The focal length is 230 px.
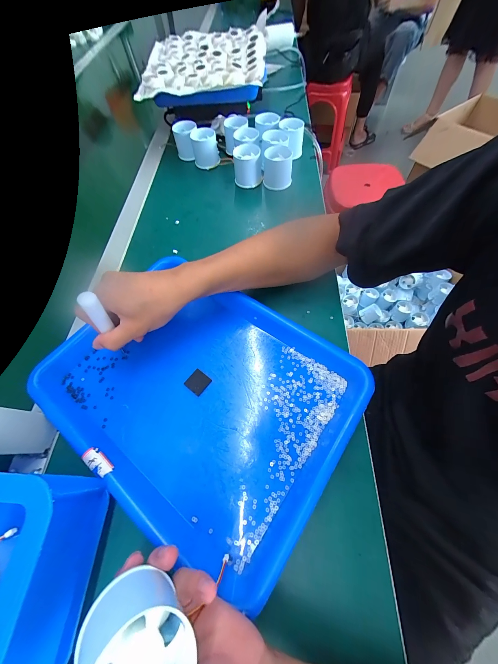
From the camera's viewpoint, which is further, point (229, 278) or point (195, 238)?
point (195, 238)

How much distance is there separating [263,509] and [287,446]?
61 mm

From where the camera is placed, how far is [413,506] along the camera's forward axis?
33.2 centimetres

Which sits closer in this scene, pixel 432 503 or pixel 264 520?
pixel 264 520

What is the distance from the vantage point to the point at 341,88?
3.919ft

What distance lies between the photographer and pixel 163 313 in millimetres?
252

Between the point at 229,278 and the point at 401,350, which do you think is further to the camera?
the point at 401,350

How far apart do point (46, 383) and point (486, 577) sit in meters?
0.608

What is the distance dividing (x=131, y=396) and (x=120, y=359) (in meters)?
0.056

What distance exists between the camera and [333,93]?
1240 millimetres

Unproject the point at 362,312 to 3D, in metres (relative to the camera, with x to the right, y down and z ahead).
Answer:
(0.379, -0.065, 0.774)

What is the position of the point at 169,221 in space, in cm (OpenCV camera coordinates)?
(-14.9, -20.6, 43.2)

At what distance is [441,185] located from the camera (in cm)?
19.6

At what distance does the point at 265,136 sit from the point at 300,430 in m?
0.526

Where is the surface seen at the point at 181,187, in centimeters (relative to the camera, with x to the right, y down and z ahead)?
(-14.0, -30.0, 47.9)

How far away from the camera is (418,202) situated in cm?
20.9

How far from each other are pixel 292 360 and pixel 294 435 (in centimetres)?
8.7

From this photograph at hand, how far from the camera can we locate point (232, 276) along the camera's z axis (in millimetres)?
273

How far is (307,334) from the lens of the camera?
0.919 feet

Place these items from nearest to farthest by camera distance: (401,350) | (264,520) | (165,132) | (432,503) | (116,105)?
(264,520) → (432,503) → (165,132) → (401,350) → (116,105)

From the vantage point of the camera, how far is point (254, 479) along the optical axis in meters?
0.236

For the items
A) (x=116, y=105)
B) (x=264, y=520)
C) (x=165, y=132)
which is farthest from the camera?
(x=116, y=105)

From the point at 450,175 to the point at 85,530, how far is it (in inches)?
17.68
